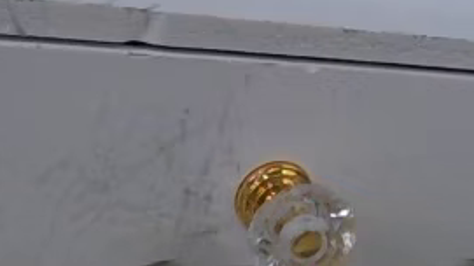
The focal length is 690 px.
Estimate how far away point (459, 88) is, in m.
0.126
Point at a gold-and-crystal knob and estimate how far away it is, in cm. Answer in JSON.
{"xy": [299, 226], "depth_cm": 11.5}
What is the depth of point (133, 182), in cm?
11.4
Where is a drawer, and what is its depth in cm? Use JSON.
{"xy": [7, 174], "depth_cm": 10.7}
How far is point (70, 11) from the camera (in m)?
0.098
